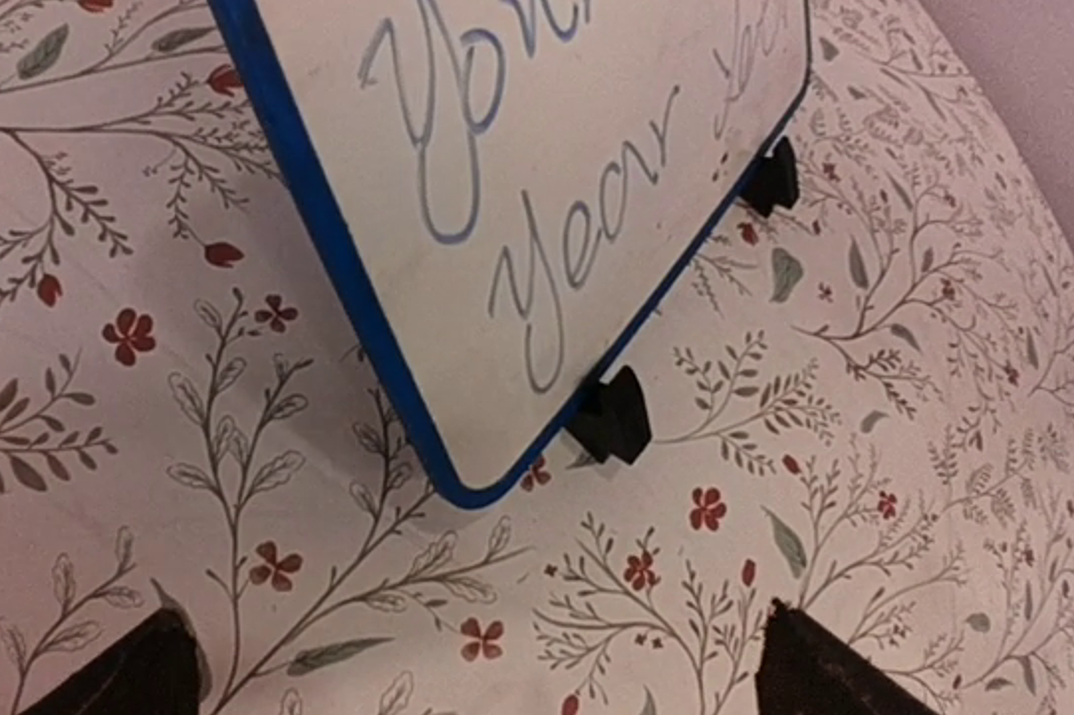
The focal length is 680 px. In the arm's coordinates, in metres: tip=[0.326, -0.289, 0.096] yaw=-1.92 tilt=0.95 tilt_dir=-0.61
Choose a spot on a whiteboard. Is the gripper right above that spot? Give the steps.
Whiteboard: pixel (519, 58)
Going straight down, the gripper lands at: (365, 639)
Error right in the picture: about 0.006 m
Error up in the picture: about 0.117 m
Picture right, in the arm's axes = (cos(yaw), sin(yaw)) = (cos(-1.92), sin(-1.92)) = (-0.342, -0.940)
Picture up, in the arm's axes = (-sin(yaw), cos(yaw)) = (0.940, -0.342)
Move = error right * picture right + error up * picture up = 0.006 * (-0.342, -0.940) + 0.117 * (0.940, -0.342) = (0.108, -0.046) m
Goal = tip + move = (0.326, -0.289) + (0.108, -0.046) = (0.434, -0.335) m
Length of the move = sqrt(0.108^2 + (-0.046)^2) = 0.117 m
Lined up (within 0.02 m)? 0.117 >= 0.02, so no
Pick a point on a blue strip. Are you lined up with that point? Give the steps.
Blue strip: pixel (272, 92)
Going straight down, the gripper lands at: (365, 639)
Error right in the picture: about -0.042 m
Error up in the picture: about 0.080 m
Picture right, in the arm's axes = (cos(yaw), sin(yaw)) = (cos(-1.92), sin(-1.92)) = (-0.342, -0.940)
Picture up, in the arm's axes = (-sin(yaw), cos(yaw)) = (0.940, -0.342)
Move = error right * picture right + error up * picture up = -0.042 * (-0.342, -0.940) + 0.080 * (0.940, -0.342) = (0.090, 0.012) m
Goal = tip + move = (0.326, -0.289) + (0.090, 0.012) = (0.416, -0.277) m
Length of the move = sqrt(0.090^2 + 0.012^2) = 0.091 m
Lined up (within 0.02 m)? 0.091 >= 0.02, so no
